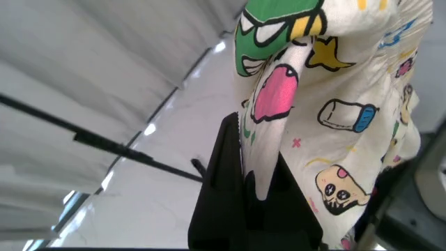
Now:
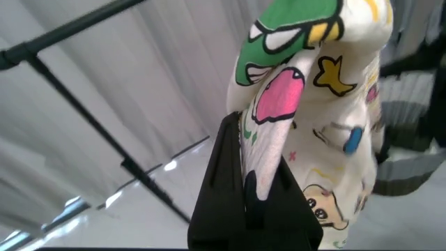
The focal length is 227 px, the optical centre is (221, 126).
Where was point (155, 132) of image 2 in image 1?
[119, 101]
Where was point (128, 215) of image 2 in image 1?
[128, 189]
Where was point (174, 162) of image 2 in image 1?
[152, 125]
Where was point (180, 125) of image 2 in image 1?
[142, 85]
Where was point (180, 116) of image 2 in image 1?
[138, 76]
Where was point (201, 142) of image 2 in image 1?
[172, 95]
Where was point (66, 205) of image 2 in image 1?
[65, 202]
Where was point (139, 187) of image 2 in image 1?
[127, 161]
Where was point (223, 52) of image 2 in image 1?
out of view
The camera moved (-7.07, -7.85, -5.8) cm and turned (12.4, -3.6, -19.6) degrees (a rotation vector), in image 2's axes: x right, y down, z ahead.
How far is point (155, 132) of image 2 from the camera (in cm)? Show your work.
Same point in image 1: (119, 101)
Lens distortion: small
Without the rotation = (119, 101) rotated by (-12.4, 3.6, 19.6) degrees = (142, 120)
Shift in x = 142 - 155 = -13 px
Pixels from centre = 142 - 221 = -79 px
Depth = (focal length * move right - pixels from centre * move ahead) / shift = (227 * (-7.07) - (-79) * (-5.8)) / (-13) = (-1604.89 - 458.2) / (-13) = -2063.09 / (-13) = 158.7 cm
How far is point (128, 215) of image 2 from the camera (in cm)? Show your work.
Same point in image 1: (128, 189)
Lens distortion: small
Without the rotation = (128, 189) rotated by (-12.4, 3.6, 19.6) degrees = (113, 207)
Shift in x = 113 - 128 = -15 px
Pixels from centre = 113 - 221 = -108 px
Depth = (focal length * move right - pixels from centre * move ahead) / shift = (227 * (-7.07) - (-108) * (-5.8)) / (-15) = (-1604.89 - 626.4) / (-15) = -2231.29 / (-15) = 148.8 cm
